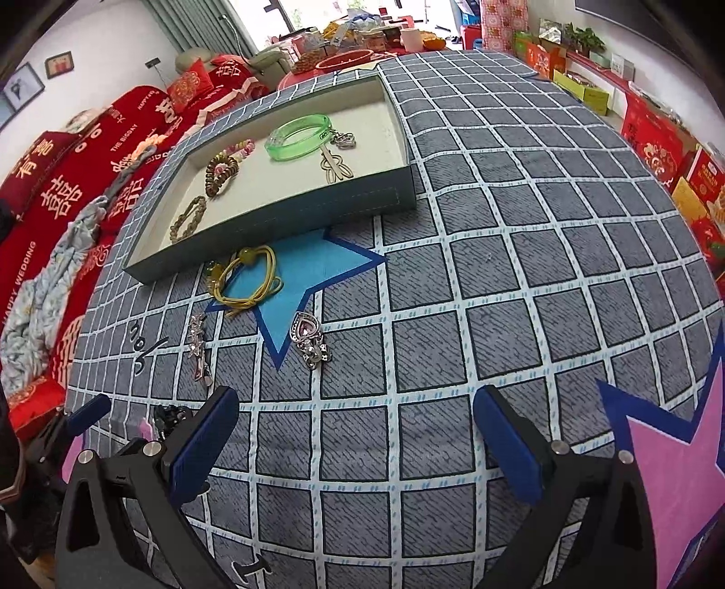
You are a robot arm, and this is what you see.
| depth of the spot at pixel column 519, row 166 | 16.5 cm |
| the spot at pixel column 466, row 415 compared to the spot at pixel column 139, row 206, nearer | The spot at pixel column 466, row 415 |
| the spot at pixel column 233, row 230 distance from lens | 18.3 cm |
| less depth (the spot at pixel column 259, row 122 vs the spot at pixel column 536, row 376) | The spot at pixel column 536, row 376 |
| the spot at pixel column 519, row 166 to the spot at pixel column 176, row 257 dist | 29.1 cm |
| the spot at pixel column 259, row 122 to the spot at pixel column 536, row 376 dist | 38.3 cm |
